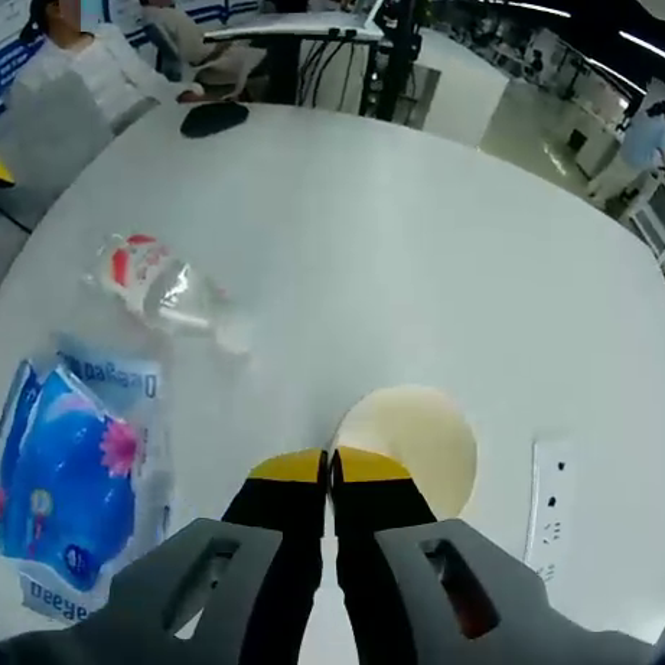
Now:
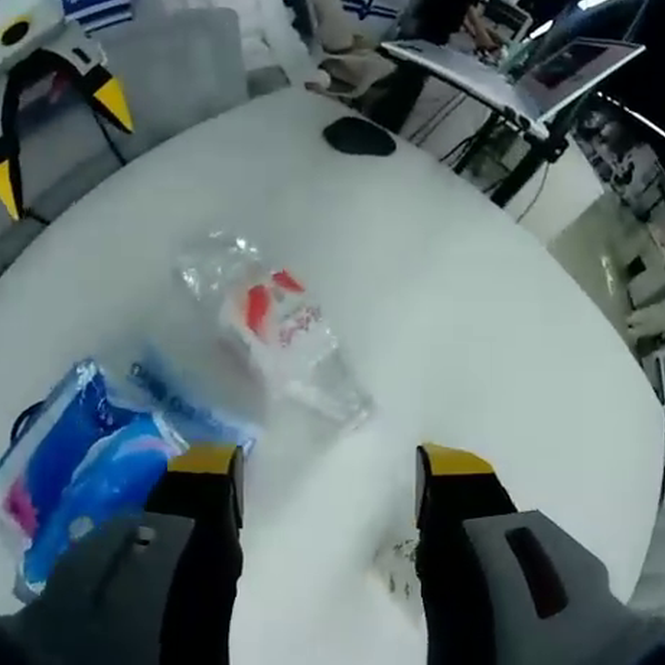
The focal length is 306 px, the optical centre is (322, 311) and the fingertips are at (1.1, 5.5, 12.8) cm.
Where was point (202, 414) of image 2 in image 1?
[108, 370]
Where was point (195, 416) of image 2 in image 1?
[104, 374]
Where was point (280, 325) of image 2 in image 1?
[136, 268]
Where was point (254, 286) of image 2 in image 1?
[115, 252]
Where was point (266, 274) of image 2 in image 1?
[123, 241]
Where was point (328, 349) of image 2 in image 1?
[192, 278]
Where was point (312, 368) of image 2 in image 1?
[179, 294]
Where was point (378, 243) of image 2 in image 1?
[242, 190]
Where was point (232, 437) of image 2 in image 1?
[139, 383]
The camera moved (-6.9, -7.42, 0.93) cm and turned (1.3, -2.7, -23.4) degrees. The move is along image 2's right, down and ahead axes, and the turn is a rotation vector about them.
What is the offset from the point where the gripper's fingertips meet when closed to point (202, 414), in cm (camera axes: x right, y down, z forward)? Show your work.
In image 1: (108, 370)
Lens distortion: too large to triangulate
Depth ≈ 15.8 cm
Right of the camera ≈ -6.8 cm
Down from the camera ≈ 5.9 cm
From the fingertips = (right, down, depth) − fingertips = (-6.8, 5.9, 15.8) − (1.1, 5.5, 12.8) = (-7.9, 0.4, 3.0) cm
Would the fingertips close on that exact spot? no
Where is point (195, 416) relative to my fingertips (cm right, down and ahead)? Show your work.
In image 1: (104, 374)
Lens distortion: too large to triangulate
Depth ≈ 15.8 cm
Right of the camera ≈ -7.3 cm
Down from the camera ≈ 6.1 cm
From the fingertips = (right, down, depth) − fingertips = (-7.3, 6.1, 15.8) − (1.1, 5.5, 12.8) = (-8.4, 0.6, 3.0) cm
Would the fingertips close on that exact spot? no
